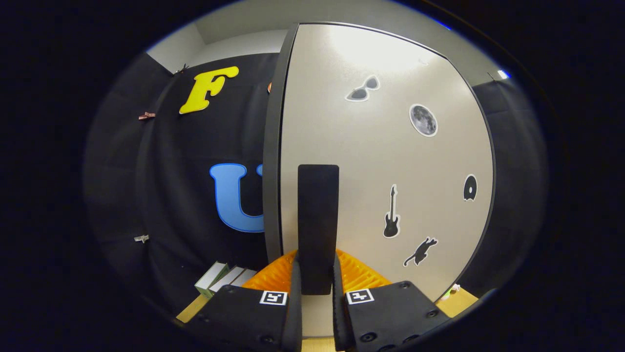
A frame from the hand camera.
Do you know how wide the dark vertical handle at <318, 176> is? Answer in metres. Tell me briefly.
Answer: Probably around 0.027 meters.
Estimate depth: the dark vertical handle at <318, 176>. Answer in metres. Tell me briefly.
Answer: Maybe 0.108 meters.
